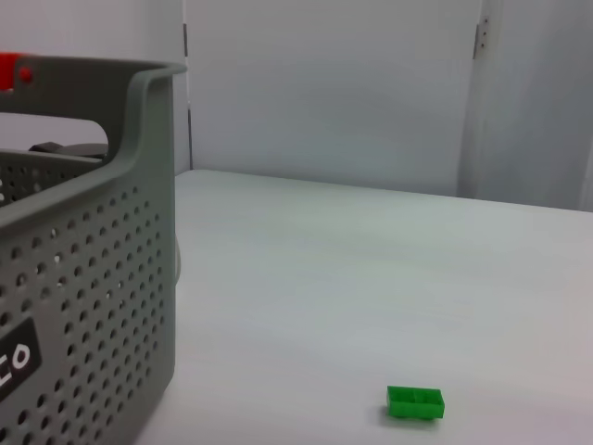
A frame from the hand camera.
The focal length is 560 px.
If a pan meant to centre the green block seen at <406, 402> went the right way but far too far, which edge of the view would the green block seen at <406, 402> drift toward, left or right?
left
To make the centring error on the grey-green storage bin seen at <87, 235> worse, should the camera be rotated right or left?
right
